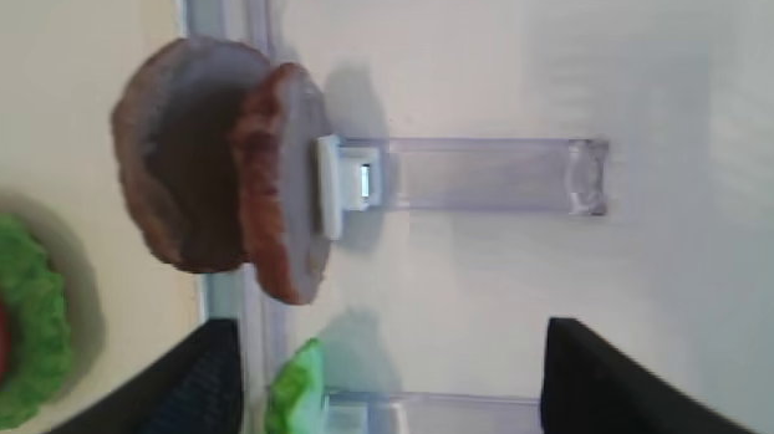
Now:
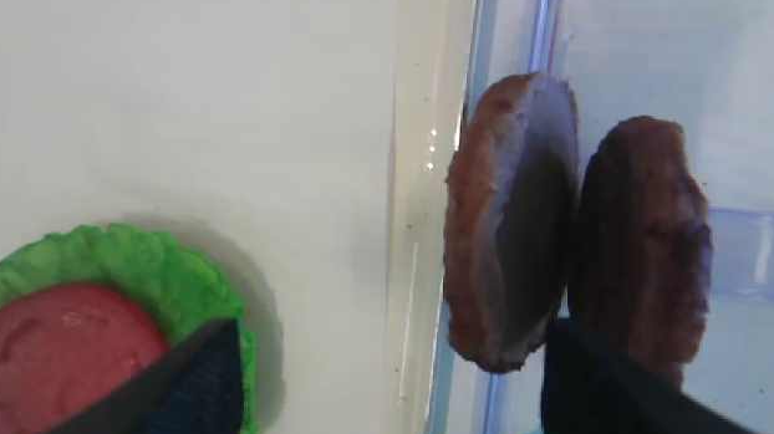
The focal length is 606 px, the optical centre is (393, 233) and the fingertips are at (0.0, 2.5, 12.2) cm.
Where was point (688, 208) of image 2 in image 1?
[259, 122]
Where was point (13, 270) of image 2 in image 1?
out of view
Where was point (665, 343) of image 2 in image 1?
[257, 226]
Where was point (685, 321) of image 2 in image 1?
[261, 205]
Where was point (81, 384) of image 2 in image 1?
out of view
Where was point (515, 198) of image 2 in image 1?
[169, 132]
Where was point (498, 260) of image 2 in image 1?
[154, 179]
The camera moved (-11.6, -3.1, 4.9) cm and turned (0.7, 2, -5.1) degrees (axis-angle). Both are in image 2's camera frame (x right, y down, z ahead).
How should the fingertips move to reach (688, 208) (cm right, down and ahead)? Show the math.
Same point in image 1: (259, 122)
Lens distortion: small
With the camera's turn undone = (259, 122) rotated by (-0.7, -2, 5.1) degrees = (247, 116)
Parallax in x = 247 - 688 = -441 px
Pixels from centre = 247 - 393 = -146 px
Depth = (focal length * move right - pixels from centre * move ahead) / parallax = (606 * (-11.6) - (-146) * 4.9) / (-441) = (-7029.6 - (-715.4)) / (-441) = -6314.2 / (-441) = 14.3 cm
Right of the camera = (x - centre x) * depth / focal length = (688 - 393) * 14.3 / 606 = 7.0 cm
Down from the camera = (y - centre y) * depth / focal length = (208 - 233) * 14.3 / 606 = -0.6 cm
From the fingertips = (right, down, depth) - fingertips = (7.0, -0.6, 14.3) - (0.0, 2.5, 12.2) = (7.0, -3.1, 2.1) cm
Between the fingers? no
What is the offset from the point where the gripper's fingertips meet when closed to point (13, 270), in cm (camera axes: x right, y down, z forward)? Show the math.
Same point in image 1: out of view, so can't triangulate
Depth by eye: about 23.3 cm
Right of the camera: about -14.4 cm
Down from the camera: about 1.4 cm
From the fingertips = (right, down, depth) - fingertips = (-14.4, 1.4, 23.3) - (0.0, 2.5, 12.2) = (-14.4, -1.1, 11.1) cm
Between the fingers? no
